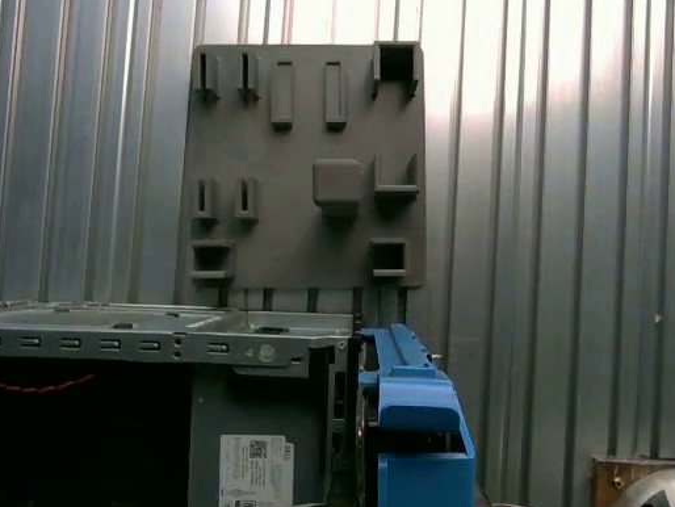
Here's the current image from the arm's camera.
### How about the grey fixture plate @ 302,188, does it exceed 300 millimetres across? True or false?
False

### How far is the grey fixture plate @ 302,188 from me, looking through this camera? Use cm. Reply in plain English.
Relative to the camera, the grey fixture plate @ 302,188 sits at a depth of 45.8 centimetres.

